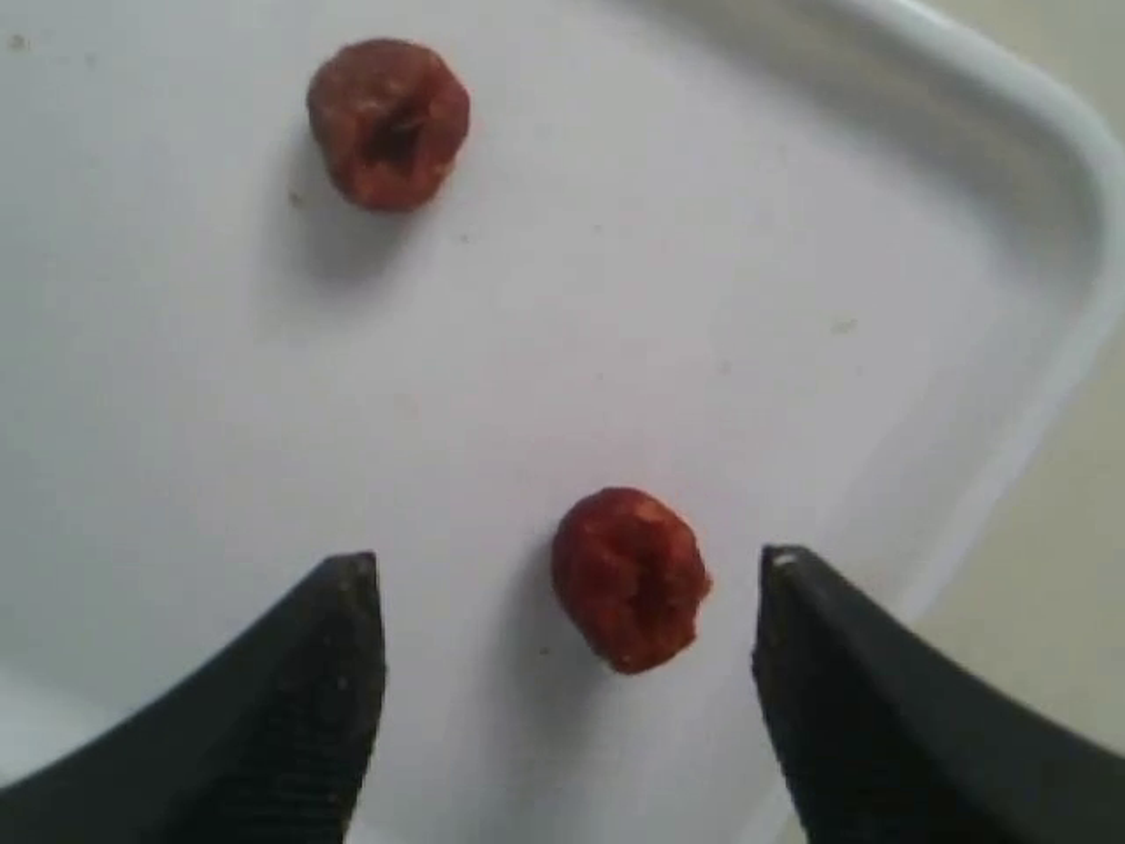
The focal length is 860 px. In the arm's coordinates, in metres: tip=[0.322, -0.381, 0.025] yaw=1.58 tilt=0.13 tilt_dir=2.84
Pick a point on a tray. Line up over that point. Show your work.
Tray: at (1053, 167)
Spot straight below the gripper: (563, 541)
Error right in the image ≈ 0.081 m
Error up in the image ≈ 0.059 m
Image right, in the arm's axes = (cos(yaw), sin(yaw)) = (cos(1.58), sin(1.58)) = (-0.009, 1.000)
Image up, in the arm's axes = (-sin(yaw), cos(yaw)) = (-1.000, -0.009)
Move = error right × image right + error up × image up = 0.081 × (-0.009, 1.000) + 0.059 × (-1.000, -0.009) = (-0.060, 0.080) m
New position = tip + move = (0.322, -0.381) + (-0.060, 0.080) = (0.262, -0.301) m
Length of the move = √((-0.060)² + 0.080²) = 0.100 m
Lined up before the move (within 0.02 m)? 0.100 ≥ 0.02, so no
